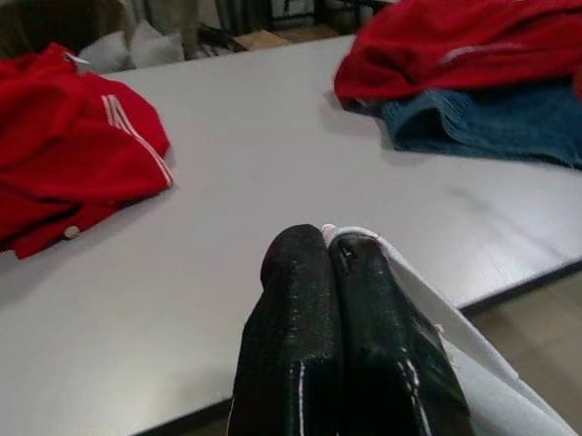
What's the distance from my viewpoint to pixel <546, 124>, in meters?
Approximately 0.39 m
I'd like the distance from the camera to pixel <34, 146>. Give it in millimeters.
Approximately 317 mm
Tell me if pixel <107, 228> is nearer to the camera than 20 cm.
No
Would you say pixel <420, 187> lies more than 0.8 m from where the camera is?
No
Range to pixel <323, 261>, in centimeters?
Approximately 8 cm
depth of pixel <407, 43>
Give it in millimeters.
Approximately 466 mm
